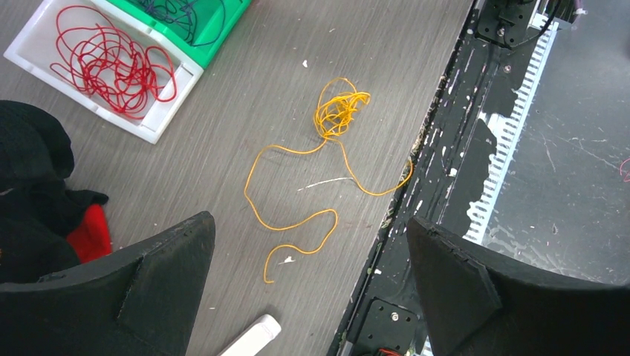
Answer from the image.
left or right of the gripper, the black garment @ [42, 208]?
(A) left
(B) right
A
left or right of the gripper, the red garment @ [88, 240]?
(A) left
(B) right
A
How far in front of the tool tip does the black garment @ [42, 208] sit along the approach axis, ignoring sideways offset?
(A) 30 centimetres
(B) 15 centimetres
B
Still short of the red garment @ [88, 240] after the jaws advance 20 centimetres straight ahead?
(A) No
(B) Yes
A
